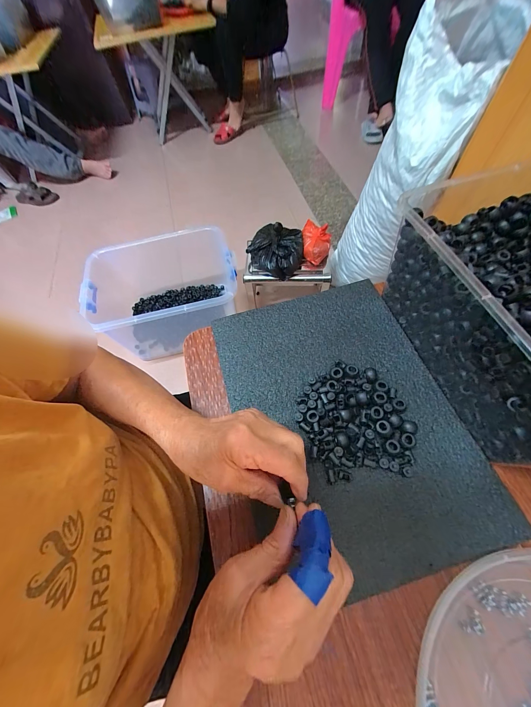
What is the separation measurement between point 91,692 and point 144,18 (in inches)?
104.13

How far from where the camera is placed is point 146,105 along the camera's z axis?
6.434 feet

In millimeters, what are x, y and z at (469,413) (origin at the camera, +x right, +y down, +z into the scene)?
(221, 65, 280)

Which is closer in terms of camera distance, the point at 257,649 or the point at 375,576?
the point at 257,649

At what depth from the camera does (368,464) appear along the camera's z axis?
0.273m

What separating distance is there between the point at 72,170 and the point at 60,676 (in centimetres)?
217.3

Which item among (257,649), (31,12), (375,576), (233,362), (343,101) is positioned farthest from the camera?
(343,101)

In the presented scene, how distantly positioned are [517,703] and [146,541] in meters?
0.331

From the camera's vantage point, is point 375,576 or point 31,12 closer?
point 375,576

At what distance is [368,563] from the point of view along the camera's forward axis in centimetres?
23.8

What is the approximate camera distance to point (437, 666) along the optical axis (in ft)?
0.691

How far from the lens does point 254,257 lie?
0.867 meters

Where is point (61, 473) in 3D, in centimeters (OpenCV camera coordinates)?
(-16.3, 9.5, 20.5)

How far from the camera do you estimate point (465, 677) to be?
0.681 ft

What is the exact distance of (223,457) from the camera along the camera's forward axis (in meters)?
0.198

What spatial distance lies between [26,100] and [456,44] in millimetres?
2304

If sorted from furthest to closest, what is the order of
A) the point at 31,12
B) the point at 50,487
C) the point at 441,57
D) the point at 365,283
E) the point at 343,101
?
1. the point at 343,101
2. the point at 31,12
3. the point at 441,57
4. the point at 365,283
5. the point at 50,487

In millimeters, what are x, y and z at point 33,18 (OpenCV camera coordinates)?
(-1158, -1679, 1288)

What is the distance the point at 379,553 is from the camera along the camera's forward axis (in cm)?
24.1

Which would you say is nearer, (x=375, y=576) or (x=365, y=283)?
(x=375, y=576)

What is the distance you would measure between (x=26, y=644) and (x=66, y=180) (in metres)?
2.137

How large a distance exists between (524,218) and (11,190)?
2.398 metres

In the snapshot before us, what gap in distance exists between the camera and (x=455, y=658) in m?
0.213
